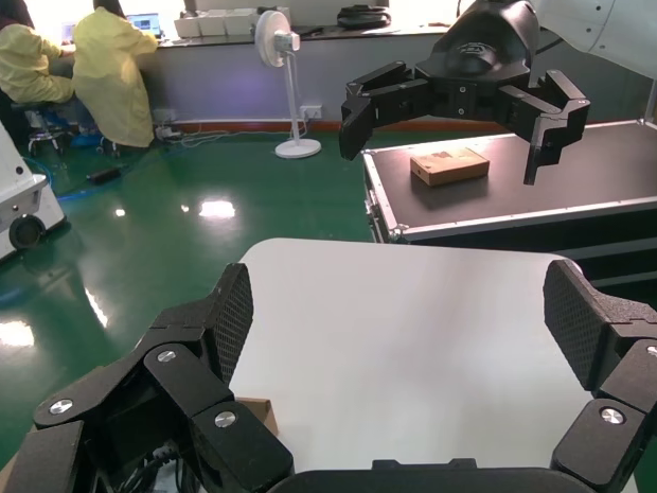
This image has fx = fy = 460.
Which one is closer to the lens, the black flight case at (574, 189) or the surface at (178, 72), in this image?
Pretty sure it's the black flight case at (574, 189).
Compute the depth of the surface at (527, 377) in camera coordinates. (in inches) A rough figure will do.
Around 22 in.
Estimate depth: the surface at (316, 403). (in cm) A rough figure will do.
Around 56 cm.
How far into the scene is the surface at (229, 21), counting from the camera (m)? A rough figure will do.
The camera is 3.55 m from the surface at (229, 21).
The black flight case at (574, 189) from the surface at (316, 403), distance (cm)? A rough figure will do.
Roughly 136 cm.
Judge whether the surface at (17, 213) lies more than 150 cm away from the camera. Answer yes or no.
Yes.
